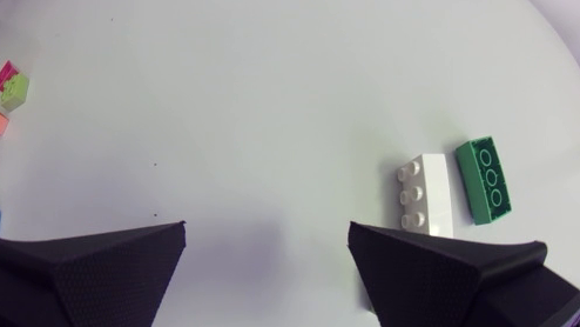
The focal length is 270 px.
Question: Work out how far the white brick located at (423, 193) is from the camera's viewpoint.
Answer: 0.148 m

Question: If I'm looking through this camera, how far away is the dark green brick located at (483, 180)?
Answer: 0.166 m

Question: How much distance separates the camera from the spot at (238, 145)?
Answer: 0.177 m

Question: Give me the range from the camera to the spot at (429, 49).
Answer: 0.218 m

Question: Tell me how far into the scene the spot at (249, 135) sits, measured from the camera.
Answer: 0.179 m

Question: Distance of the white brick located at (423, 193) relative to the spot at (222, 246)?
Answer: 0.128 m

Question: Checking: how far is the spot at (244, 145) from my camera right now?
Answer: 0.177 m

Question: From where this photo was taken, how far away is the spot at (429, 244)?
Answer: 0.071 m

